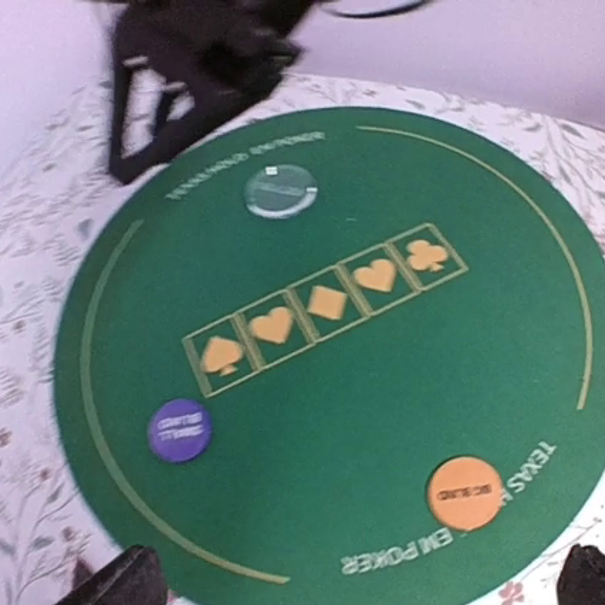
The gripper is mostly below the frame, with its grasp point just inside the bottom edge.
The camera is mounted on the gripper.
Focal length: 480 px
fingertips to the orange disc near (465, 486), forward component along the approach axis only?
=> 16.9cm.
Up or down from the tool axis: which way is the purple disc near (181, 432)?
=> Down.
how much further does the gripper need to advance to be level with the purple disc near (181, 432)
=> 20.0cm.
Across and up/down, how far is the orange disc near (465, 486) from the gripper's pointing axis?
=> Right by 6.7cm, down by 13.3cm.
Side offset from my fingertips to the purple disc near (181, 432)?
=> Left by 12.9cm.
